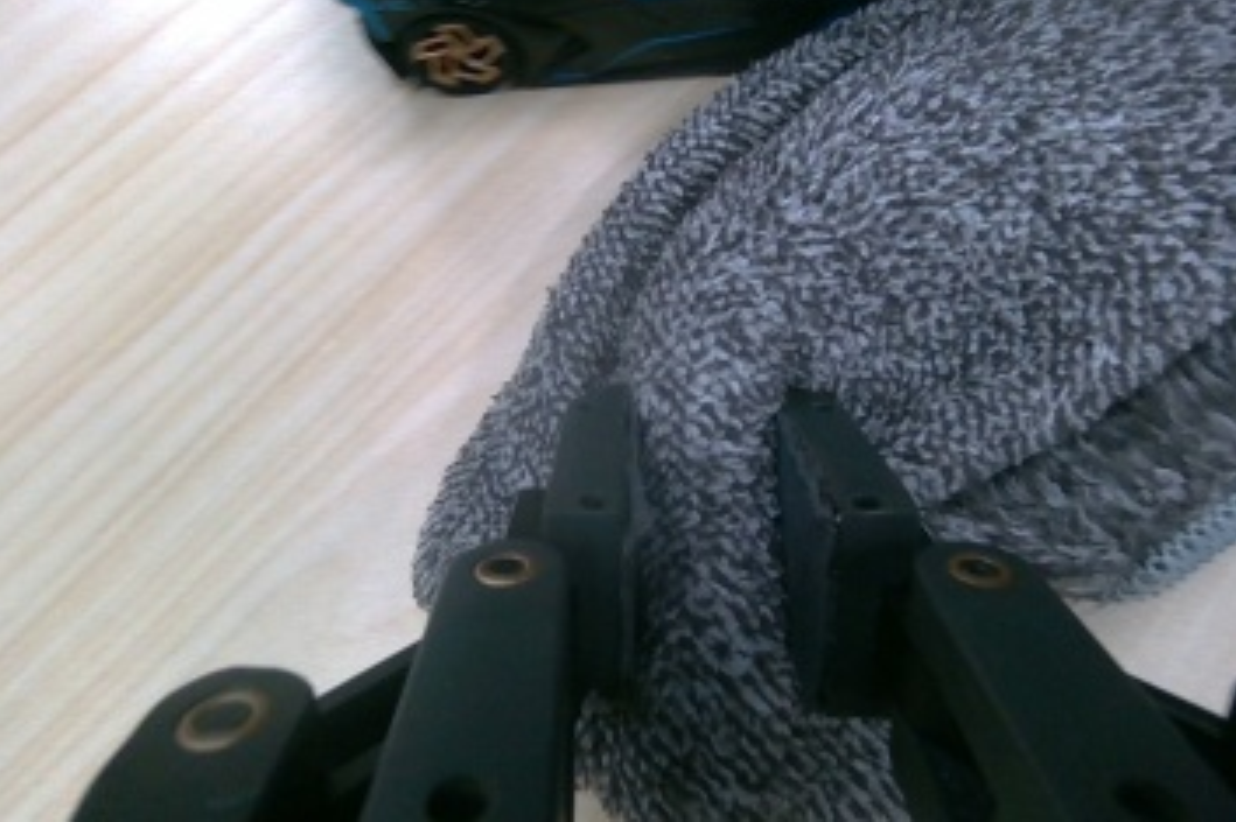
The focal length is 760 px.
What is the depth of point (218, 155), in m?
0.154
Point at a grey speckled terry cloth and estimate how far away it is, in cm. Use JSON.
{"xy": [999, 222], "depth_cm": 8.6}
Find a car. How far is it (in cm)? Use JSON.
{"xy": [463, 36], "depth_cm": 14.2}
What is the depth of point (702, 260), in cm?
9.1
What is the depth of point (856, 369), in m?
0.088
